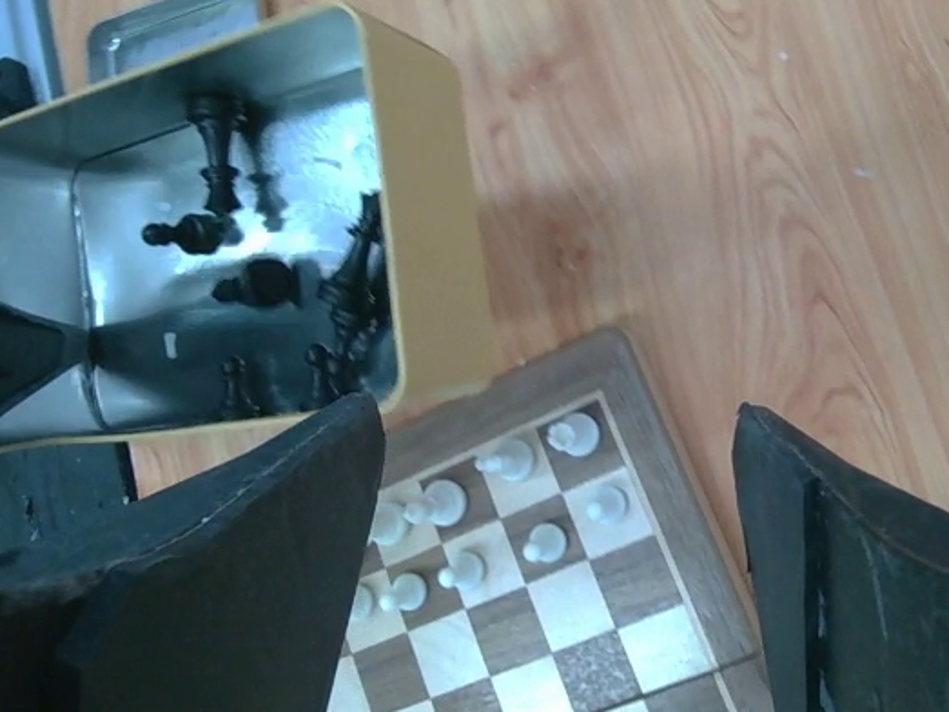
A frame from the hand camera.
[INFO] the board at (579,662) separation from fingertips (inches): 8
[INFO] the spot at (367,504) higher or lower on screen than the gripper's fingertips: lower
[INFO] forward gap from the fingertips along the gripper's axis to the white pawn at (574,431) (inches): 4
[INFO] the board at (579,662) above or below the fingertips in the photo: below
